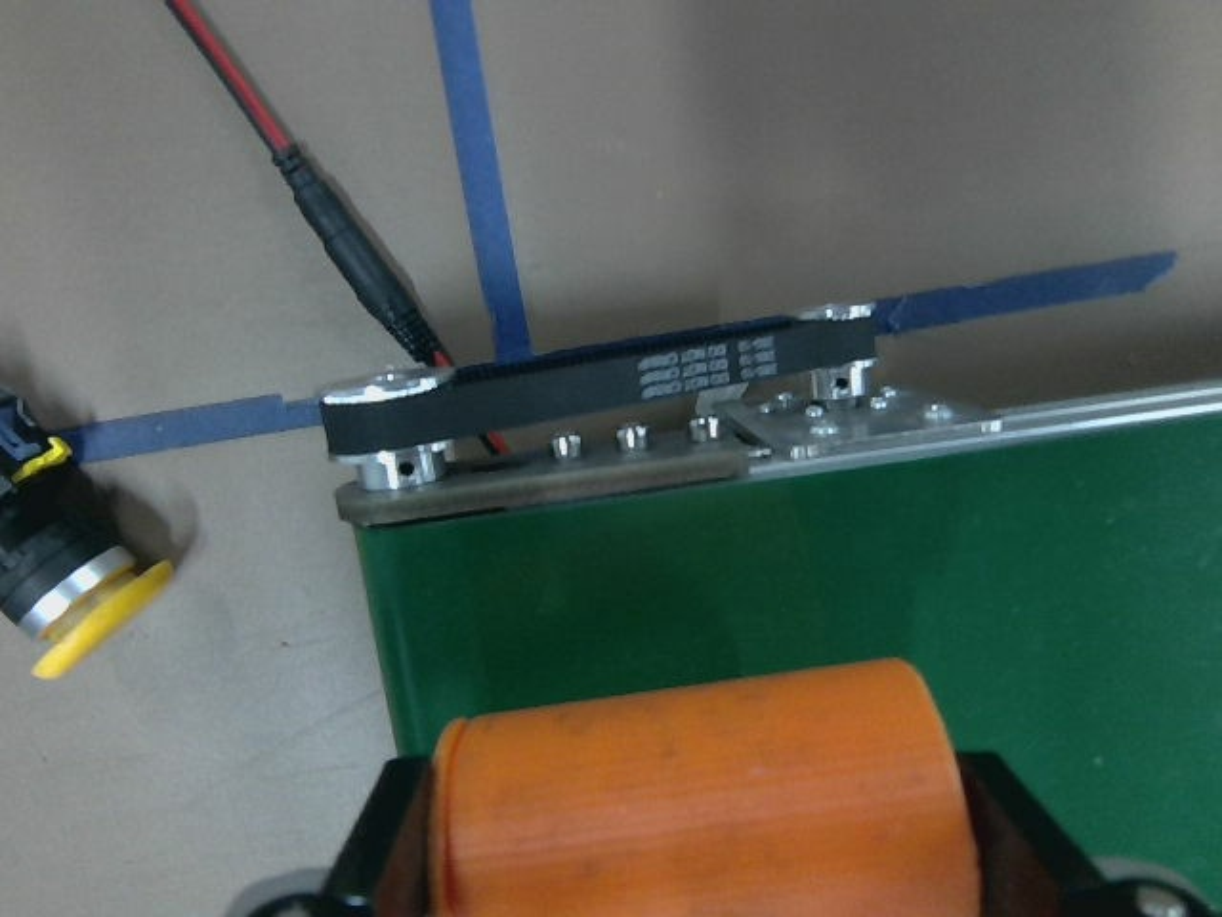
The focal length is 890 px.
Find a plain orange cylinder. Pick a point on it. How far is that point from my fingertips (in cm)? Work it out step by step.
Where the fingertips would meet: at (684, 779), depth ≈ 16.0 cm
Plain orange cylinder: at (799, 791), depth ≈ 13.2 cm
Ahead = object depth - fingertip depth = 13.2 - 16.0 = -2.8 cm
Right of the fingertips ≈ 1.5 cm
Down from the fingertips ≈ -0.8 cm
Distance = √(ahead² + right² + down²) = √((-2.8)² + 1.5² + (-0.8)²) = 3.3 cm
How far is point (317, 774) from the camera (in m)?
0.260
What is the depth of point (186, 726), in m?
0.253
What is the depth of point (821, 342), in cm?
19.9
